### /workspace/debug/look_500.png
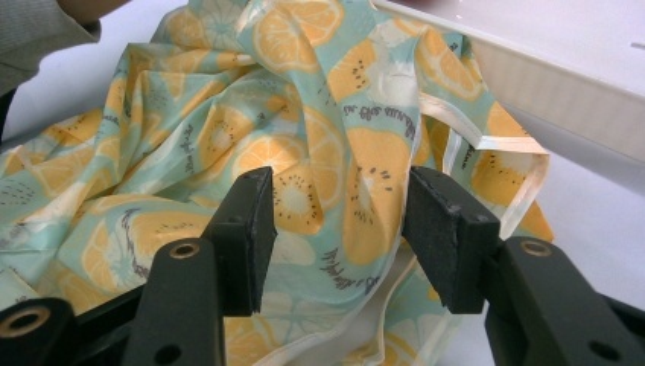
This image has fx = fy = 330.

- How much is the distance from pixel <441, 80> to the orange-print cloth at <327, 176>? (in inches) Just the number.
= 2.3
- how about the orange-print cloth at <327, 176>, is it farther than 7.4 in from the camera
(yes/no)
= no
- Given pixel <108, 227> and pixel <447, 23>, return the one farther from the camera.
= pixel <447, 23>
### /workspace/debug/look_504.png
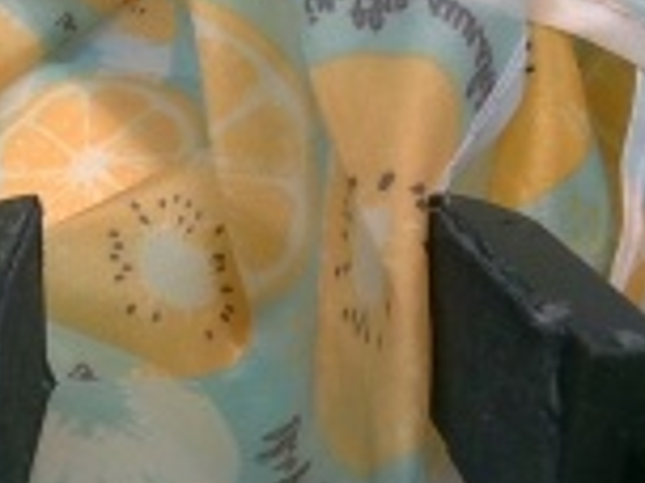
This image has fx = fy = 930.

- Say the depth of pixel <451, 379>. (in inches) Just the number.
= 3.7
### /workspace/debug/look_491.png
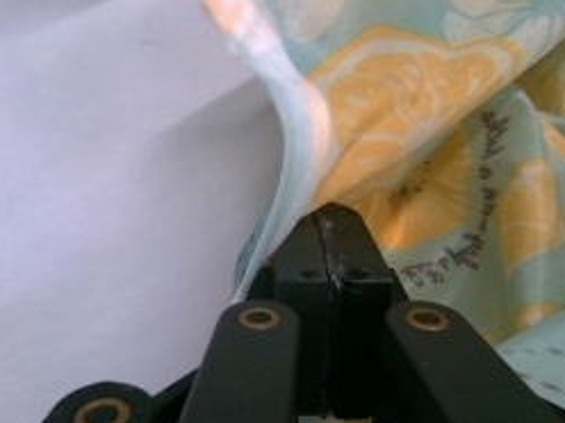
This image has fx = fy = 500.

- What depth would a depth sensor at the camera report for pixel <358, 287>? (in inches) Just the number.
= 3.0
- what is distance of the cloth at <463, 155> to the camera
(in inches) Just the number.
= 5.0
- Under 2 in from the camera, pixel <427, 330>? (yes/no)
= no
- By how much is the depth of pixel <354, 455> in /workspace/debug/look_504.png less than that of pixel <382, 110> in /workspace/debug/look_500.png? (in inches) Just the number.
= 0.9
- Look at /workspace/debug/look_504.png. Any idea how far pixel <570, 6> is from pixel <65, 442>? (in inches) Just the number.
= 3.3
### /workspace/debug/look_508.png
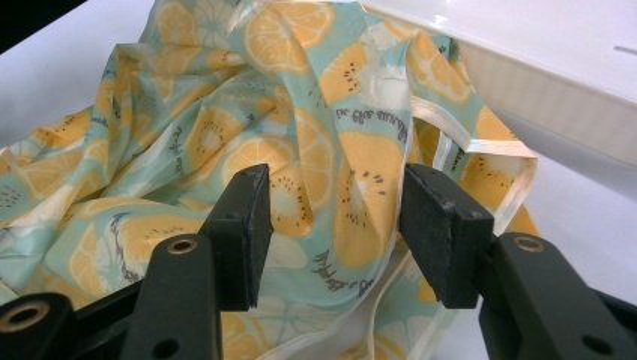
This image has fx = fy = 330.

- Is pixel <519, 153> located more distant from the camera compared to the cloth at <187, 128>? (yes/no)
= no
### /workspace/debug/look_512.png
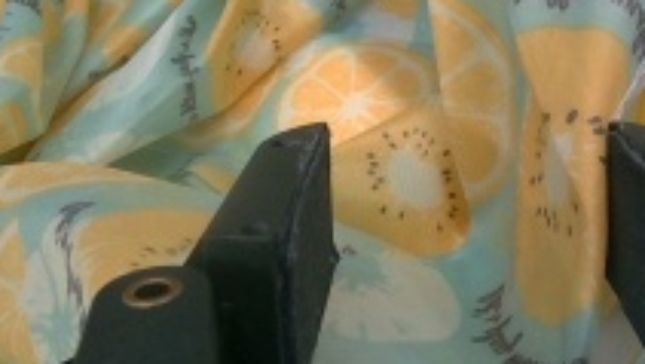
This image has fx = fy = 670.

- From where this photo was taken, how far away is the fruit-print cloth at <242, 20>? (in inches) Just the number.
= 7.9
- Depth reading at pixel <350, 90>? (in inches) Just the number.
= 7.4
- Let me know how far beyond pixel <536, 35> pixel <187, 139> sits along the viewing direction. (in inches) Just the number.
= 3.4
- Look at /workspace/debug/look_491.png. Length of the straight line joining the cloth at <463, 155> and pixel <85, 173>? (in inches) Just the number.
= 3.6
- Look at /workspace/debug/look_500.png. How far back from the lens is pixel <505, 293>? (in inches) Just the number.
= 2.5
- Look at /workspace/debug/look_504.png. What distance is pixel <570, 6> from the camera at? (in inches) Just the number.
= 4.9
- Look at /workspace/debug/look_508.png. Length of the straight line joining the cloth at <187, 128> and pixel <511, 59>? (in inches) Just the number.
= 6.8
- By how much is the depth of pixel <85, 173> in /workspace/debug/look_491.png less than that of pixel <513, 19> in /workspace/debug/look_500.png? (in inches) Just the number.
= 4.2
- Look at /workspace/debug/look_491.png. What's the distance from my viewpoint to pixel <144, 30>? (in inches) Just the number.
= 4.8
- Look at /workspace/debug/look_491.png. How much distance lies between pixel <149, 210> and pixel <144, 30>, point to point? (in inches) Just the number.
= 1.8
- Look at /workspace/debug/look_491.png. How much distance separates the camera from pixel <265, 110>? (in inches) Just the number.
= 4.9
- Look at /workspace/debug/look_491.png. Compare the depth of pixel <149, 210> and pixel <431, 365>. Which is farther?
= pixel <149, 210>
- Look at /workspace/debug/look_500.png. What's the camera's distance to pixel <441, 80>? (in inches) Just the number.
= 5.1
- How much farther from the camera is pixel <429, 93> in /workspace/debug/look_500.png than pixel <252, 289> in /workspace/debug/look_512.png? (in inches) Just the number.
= 1.9
